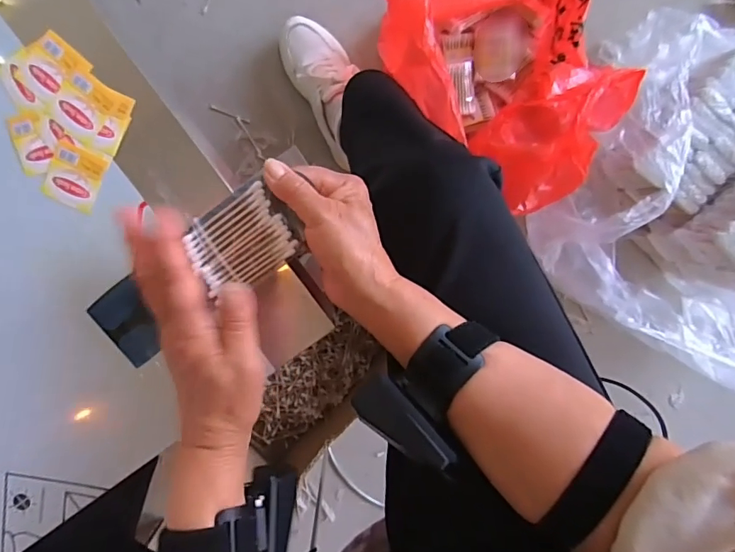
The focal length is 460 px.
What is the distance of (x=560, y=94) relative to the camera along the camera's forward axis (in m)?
0.603

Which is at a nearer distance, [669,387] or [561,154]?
[561,154]

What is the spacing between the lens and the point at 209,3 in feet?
2.373

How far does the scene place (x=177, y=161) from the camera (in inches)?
13.03

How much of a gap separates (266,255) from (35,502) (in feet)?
0.929

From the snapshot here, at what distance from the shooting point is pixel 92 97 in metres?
0.320

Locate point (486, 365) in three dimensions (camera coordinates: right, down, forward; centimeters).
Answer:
(7.2, 5.4, 28.9)

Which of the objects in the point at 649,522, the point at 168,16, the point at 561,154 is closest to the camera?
the point at 649,522

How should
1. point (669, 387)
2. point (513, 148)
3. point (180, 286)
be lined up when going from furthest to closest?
1. point (669, 387)
2. point (513, 148)
3. point (180, 286)

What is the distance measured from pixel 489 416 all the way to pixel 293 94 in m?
0.642

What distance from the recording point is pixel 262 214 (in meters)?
0.334

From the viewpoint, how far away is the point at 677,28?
0.646 m

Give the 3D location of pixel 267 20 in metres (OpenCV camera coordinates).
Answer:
(-0.167, -0.426, 0.743)

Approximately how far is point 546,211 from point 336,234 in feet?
1.480

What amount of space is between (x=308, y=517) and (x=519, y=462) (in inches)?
27.83

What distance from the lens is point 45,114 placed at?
324 millimetres

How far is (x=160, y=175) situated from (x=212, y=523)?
0.766 feet

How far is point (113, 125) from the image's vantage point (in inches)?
12.78

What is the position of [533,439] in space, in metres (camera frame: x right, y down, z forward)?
(0.093, 0.091, 0.271)

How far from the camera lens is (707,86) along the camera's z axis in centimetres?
61.2

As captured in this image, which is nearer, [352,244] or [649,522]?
[649,522]

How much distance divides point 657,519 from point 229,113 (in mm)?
748

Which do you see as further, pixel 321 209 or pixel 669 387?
pixel 669 387
